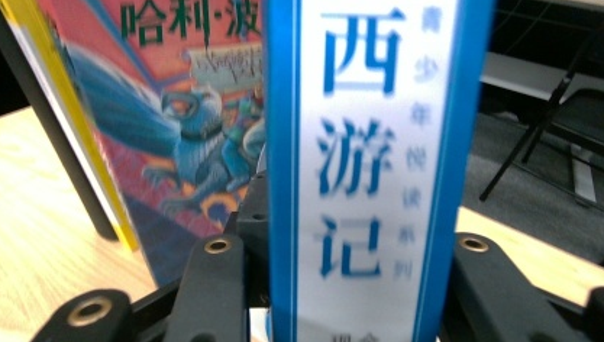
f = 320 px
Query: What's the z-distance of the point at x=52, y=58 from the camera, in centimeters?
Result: 16.7 centimeters
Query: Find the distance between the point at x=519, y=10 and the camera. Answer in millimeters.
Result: 1486 millimeters
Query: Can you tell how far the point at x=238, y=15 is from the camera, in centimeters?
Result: 19.7 centimeters
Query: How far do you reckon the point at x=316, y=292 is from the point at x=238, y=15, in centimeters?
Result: 18.8 centimeters
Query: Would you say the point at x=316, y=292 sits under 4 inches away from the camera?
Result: Yes
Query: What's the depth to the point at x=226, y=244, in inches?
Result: 3.0 inches
